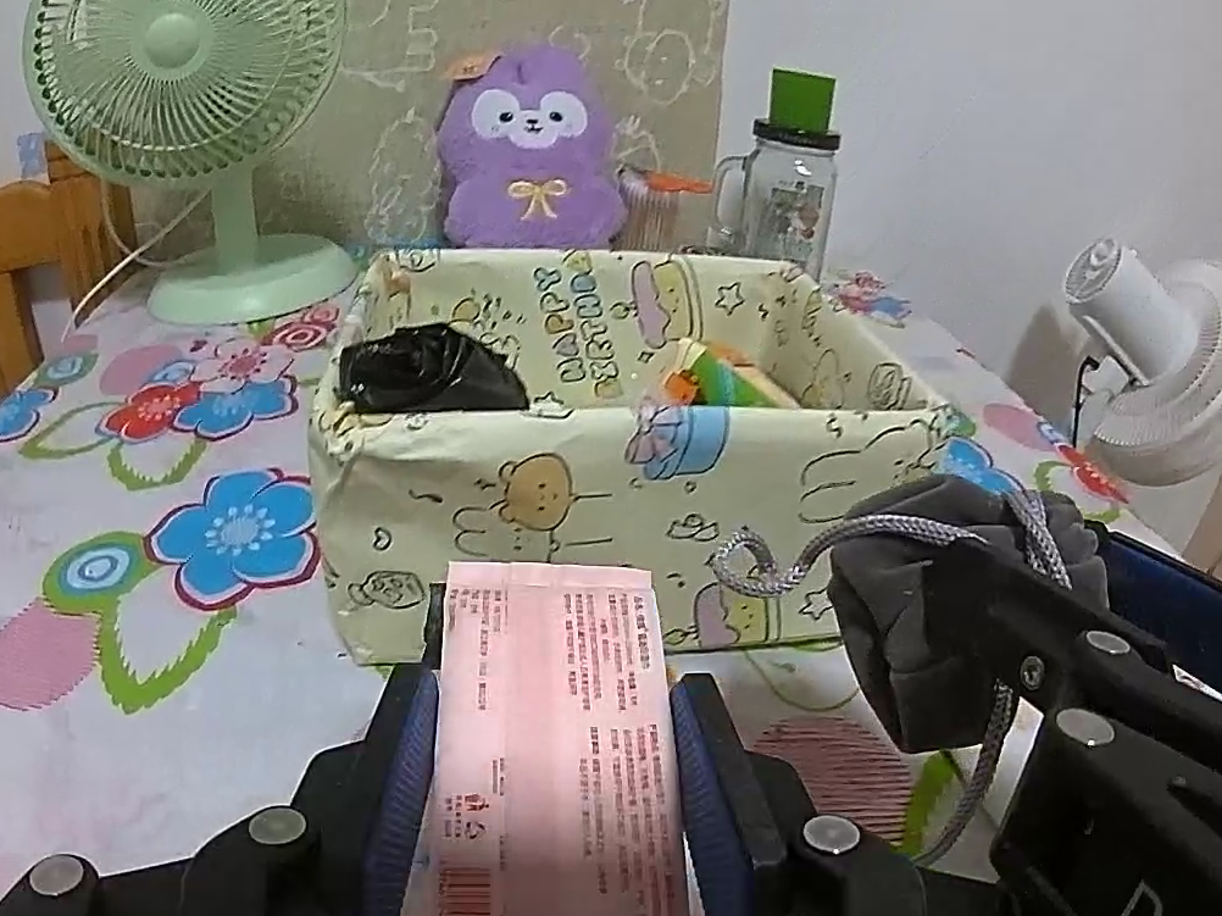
Query: If the camera faces along -z, as in OpenGL, which would have the larger z coordinate, the pouch or the green fan?
Result: the pouch
Query: Horizontally in the camera view, the space between the green fan and the pouch lies on which side of the green fan, right or left?
Result: right
Query: A tool is carried from the pouch straight over to the green fan. Does it head left or right in the picture?
Result: left
